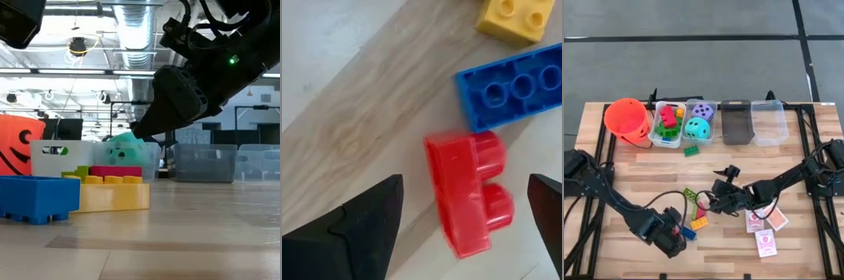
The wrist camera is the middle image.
Prompt: How much distance separates the camera from the blue brick seen at <523, 82>?
a: 22.0 centimetres
b: 37.4 centimetres
c: 12.9 centimetres
Response: c: 12.9 centimetres

Prompt: How much distance separates the camera from the red brick seen at <470, 190>?
a: 12.4 centimetres
b: 26.5 centimetres
Response: a: 12.4 centimetres

Prompt: How much distance separates the camera from the yellow brick seen at <515, 18>?
a: 7.7 centimetres
b: 12.1 centimetres
c: 19.2 centimetres
d: 4.9 centimetres
Response: b: 12.1 centimetres

Prompt: How much distance separates the camera from the surface at <386, 53>?
a: 14.1 centimetres
b: 9.7 centimetres
c: 6.6 centimetres
Response: a: 14.1 centimetres

Prompt: How much distance separates the camera from the surface at <437, 267>?
a: 30.9 centimetres
b: 106.6 centimetres
c: 16.6 centimetres
d: 57.4 centimetres
Response: c: 16.6 centimetres

